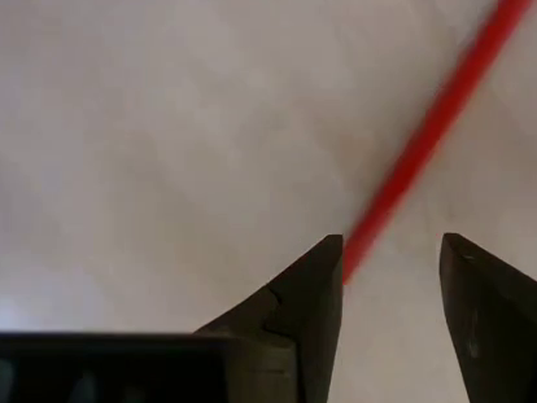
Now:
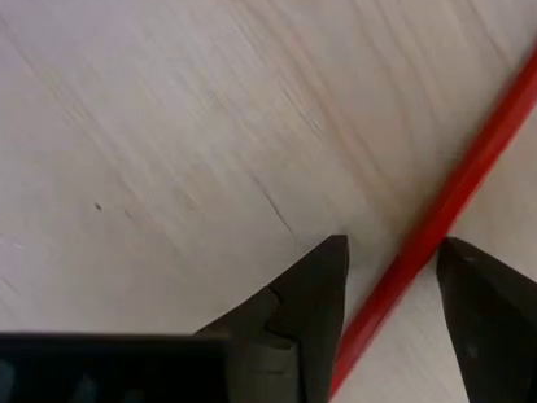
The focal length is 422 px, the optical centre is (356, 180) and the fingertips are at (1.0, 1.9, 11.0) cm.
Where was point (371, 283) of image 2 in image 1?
[352, 227]
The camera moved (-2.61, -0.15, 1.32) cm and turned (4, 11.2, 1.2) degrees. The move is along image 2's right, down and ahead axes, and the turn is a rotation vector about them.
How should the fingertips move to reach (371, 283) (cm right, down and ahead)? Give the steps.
Match in image 1: (352, 227)
Lens distortion: small
With the camera's turn undone = (352, 227) rotated by (-4, -11.2, -1.2) degrees = (269, 259)
Shift in x = 269 - 371 = -102 px
Pixels from centre = 269 - 356 = -87 px
Depth = (focal length * move right - pixels from centre * move ahead) / shift = (422 * (-2.61) - (-87) * 1.32) / (-102) = (-1101.42 - (-114.84)) / (-102) = -986.58 / (-102) = 9.7 cm
Right of the camera = (x - centre x) * depth / focal length = (371 - 356) * 9.7 / 422 = 0.3 cm
Down from the camera = (y - centre y) * depth / focal length = (283 - 180) * 9.7 / 422 = 2.4 cm
From the fingertips = (right, down, depth) - fingertips = (0.3, 2.4, 9.7) - (1.0, 1.9, 11.0) = (-0.7, 0.5, -1.3) cm
Between the fingers? yes
